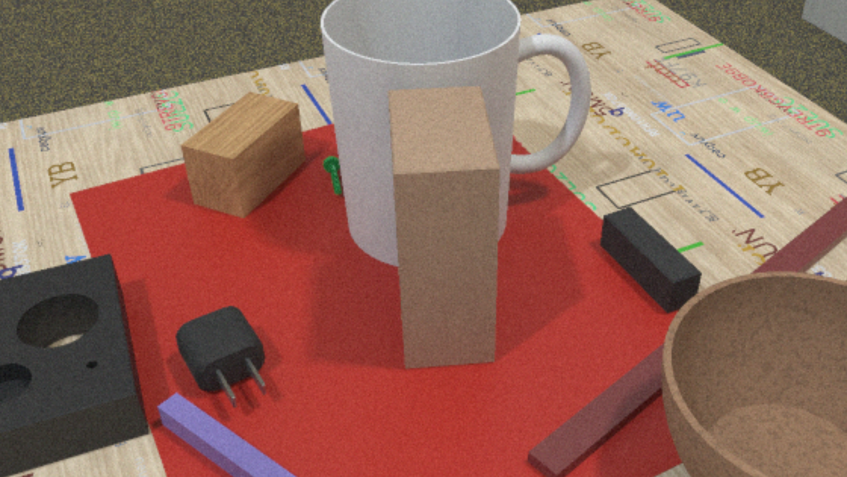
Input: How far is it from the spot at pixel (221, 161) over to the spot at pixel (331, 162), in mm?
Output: 68
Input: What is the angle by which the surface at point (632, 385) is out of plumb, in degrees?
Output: 90
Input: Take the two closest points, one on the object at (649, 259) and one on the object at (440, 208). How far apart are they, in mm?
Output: 65
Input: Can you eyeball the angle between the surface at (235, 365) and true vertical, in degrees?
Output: 0
